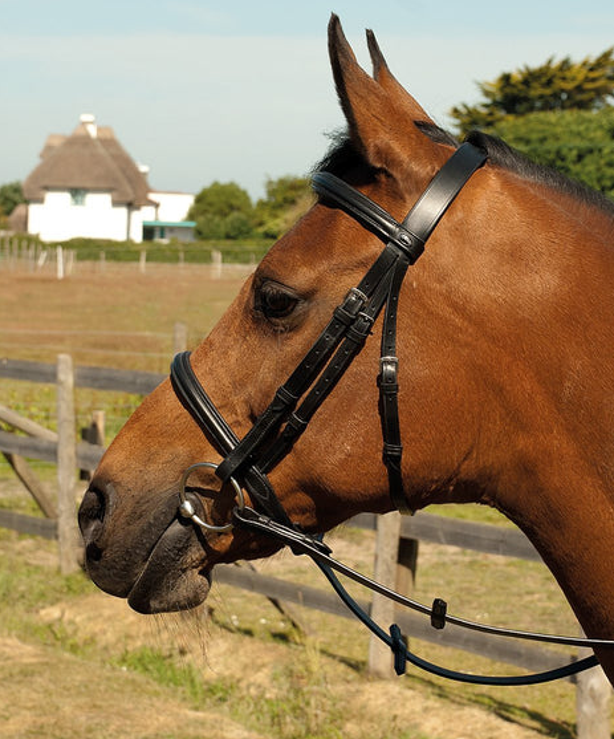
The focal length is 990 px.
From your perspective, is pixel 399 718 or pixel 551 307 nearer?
pixel 551 307

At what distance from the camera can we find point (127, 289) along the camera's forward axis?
37.7 meters

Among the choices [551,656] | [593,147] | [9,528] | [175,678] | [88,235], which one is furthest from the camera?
[88,235]

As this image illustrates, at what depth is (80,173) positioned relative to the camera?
76347 mm

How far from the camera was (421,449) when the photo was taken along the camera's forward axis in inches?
86.2

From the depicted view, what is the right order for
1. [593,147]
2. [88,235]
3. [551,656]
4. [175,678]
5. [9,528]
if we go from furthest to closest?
[88,235], [593,147], [9,528], [175,678], [551,656]

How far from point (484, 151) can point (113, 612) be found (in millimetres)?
6005

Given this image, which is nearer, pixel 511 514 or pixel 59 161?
pixel 511 514

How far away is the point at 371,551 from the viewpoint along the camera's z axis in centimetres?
968

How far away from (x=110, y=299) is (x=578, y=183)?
3355 cm

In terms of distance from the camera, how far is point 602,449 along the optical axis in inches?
83.4

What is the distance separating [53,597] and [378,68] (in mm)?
6586

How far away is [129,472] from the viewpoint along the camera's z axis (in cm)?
231

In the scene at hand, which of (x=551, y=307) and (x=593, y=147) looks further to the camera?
(x=593, y=147)

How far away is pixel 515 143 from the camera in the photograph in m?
27.1

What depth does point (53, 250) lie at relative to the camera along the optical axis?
49.3 m

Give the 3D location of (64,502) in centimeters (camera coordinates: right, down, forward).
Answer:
(-212, 116, 860)

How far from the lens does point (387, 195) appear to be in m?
2.22

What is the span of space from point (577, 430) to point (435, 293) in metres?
0.43

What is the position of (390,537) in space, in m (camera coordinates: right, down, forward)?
(0.54, 1.08, 6.33)

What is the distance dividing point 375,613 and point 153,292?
1243 inches

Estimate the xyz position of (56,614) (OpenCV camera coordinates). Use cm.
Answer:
(-195, 191, 769)

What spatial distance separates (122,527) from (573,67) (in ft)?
132
